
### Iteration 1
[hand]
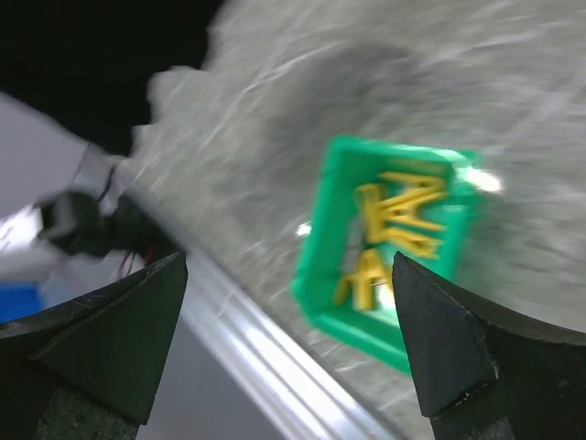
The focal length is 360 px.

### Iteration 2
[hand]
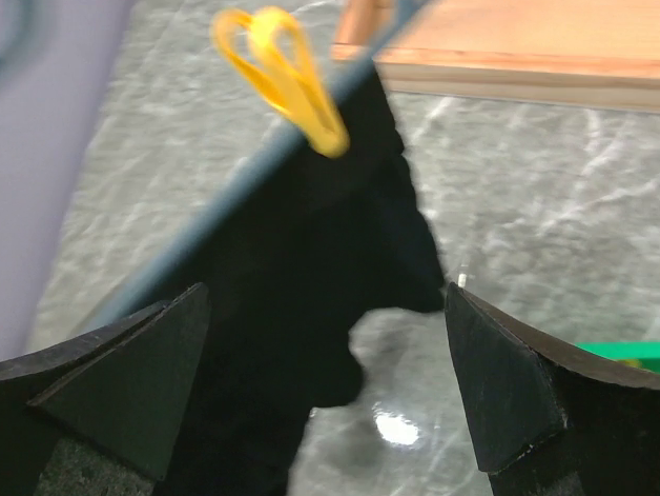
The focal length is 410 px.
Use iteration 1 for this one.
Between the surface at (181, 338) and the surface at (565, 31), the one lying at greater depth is the surface at (181, 338).

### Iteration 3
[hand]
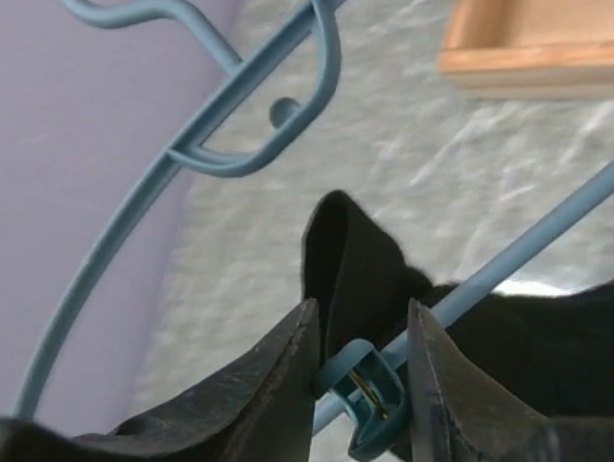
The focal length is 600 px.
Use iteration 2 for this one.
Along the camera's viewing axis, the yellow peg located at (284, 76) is 12.9 centimetres out.

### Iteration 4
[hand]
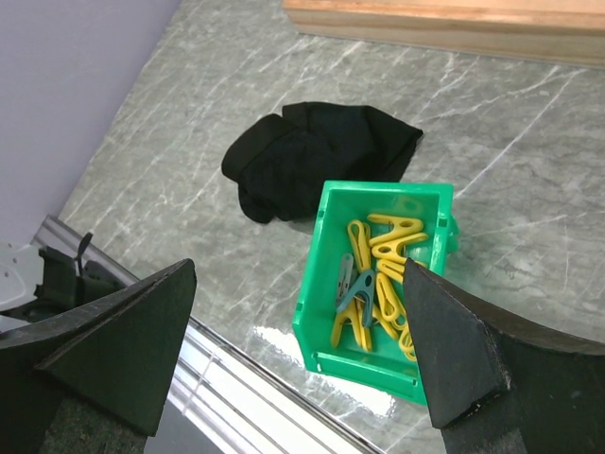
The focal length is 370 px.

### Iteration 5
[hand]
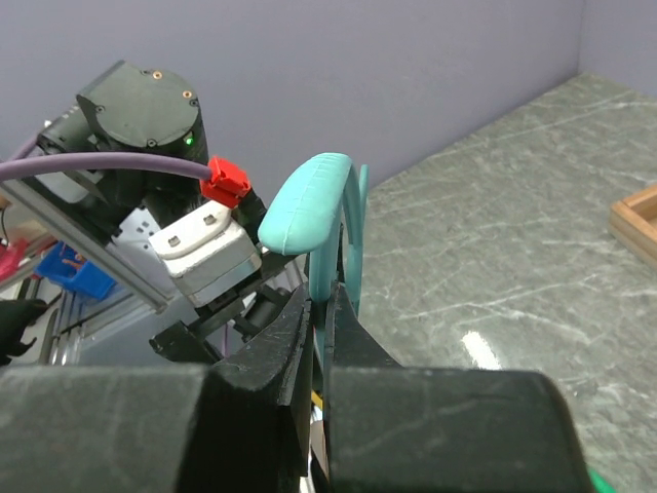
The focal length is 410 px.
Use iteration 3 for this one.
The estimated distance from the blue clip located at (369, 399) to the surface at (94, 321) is 58.1 centimetres.
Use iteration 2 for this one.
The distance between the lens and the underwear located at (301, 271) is 20.3 centimetres.
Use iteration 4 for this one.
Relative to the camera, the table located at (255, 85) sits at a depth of 57.6 centimetres.
